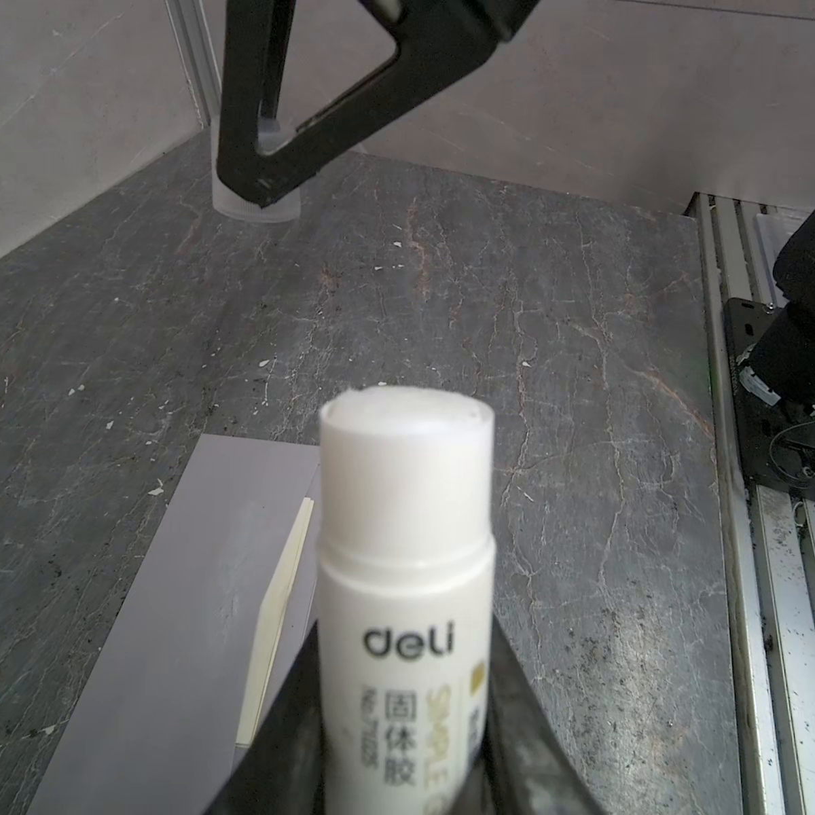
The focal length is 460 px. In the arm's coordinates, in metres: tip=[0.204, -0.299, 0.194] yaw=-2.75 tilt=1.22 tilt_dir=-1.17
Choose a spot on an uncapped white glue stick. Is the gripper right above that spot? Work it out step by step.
Uncapped white glue stick: at (405, 538)
Where the gripper would land: (402, 649)
Error right in the picture ≈ 0.002 m
Error up in the picture ≈ -0.003 m
Picture right, in the arm's axes = (cos(yaw), sin(yaw)) = (cos(-2.75), sin(-2.75)) = (-0.924, -0.382)
Picture up, in the arm's axes = (-sin(yaw), cos(yaw)) = (0.382, -0.924)
Move = error right * picture right + error up * picture up = 0.002 * (-0.924, -0.382) + (-0.003) * (0.382, -0.924) = (-0.003, 0.002) m
Target = tip + move = (0.204, -0.299) + (-0.003, 0.002) = (0.201, -0.297) m
Distance to move = sqrt((-0.003)^2 + 0.002^2) = 0.004 m
Lined up (within 0.02 m)? 0.004 < 0.02, so yes
